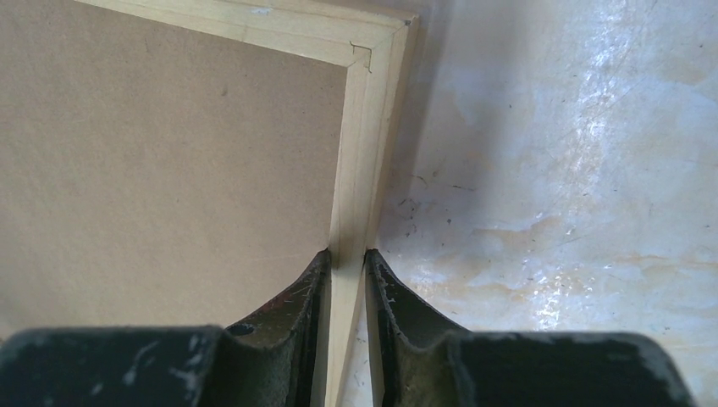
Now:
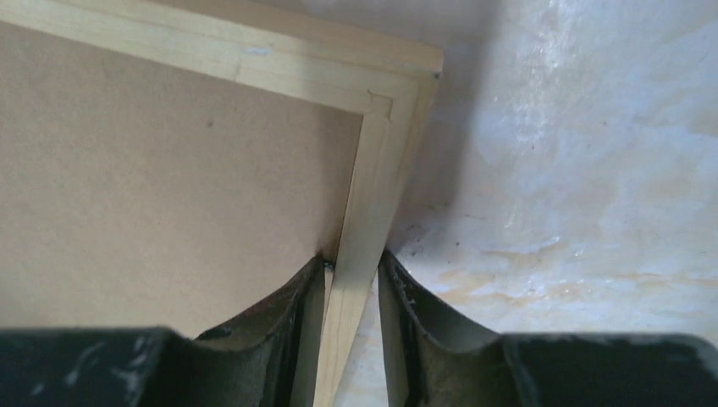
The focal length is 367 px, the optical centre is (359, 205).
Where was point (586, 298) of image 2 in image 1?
[589, 289]
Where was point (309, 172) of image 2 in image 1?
[306, 140]
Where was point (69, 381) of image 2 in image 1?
on the gripper
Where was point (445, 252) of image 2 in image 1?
[438, 231]
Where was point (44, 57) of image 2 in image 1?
[100, 37]
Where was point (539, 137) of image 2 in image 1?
[515, 94]
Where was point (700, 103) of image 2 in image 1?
[665, 48]
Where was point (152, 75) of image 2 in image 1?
[180, 49]
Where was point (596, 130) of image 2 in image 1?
[568, 83]
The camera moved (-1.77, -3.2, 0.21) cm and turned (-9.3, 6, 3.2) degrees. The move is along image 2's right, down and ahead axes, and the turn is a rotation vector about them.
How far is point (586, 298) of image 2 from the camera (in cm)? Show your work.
Match in image 1: (589, 289)
Lens distortion: small
With the camera's turn undone = (589, 289) rotated by (9.3, -6, -3.2) degrees = (537, 214)
Disparity in y = 214 - 298 = -84 px
Pixels from centre = 214 - 205 = 9 px
Depth = (focal length · move down - pixels from centre · move ahead) / disparity = (367 · (-3.2) - 9 · 0.21) / (-84) = (-1174.4 - 1.89) / (-84) = -1176.29 / (-84) = 14.0 cm
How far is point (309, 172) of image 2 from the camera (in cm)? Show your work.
Match in image 1: (306, 140)
Lens distortion: small
With the camera's turn undone = (306, 140) rotated by (9.3, -6, -3.2) degrees = (257, 78)
Disparity in y = 78 - 172 = -94 px
Pixels from centre = 78 - 205 = -127 px
Depth = (focal length · move down - pixels from centre · move ahead) / disparity = (367 · (-3.2) - (-127) · 0.21) / (-94) = (-1174.4 - (-26.67)) / (-94) = -1147.73 / (-94) = 12.2 cm
